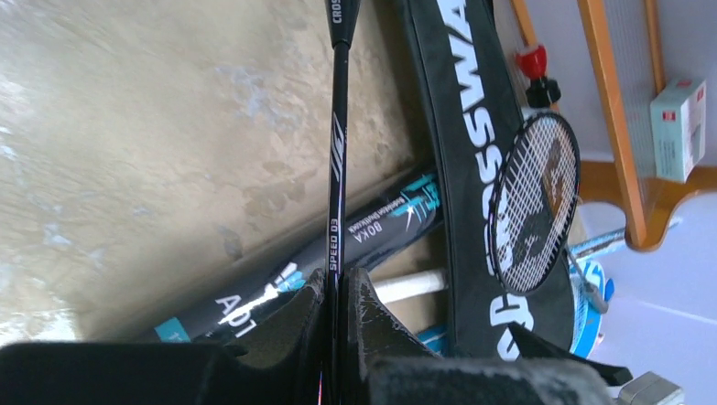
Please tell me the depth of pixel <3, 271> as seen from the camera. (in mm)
229 mm
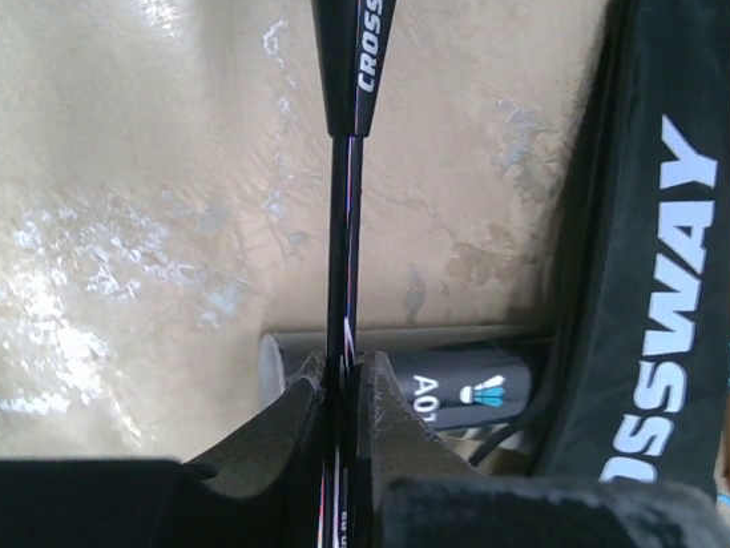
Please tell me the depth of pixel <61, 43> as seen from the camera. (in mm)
262 mm
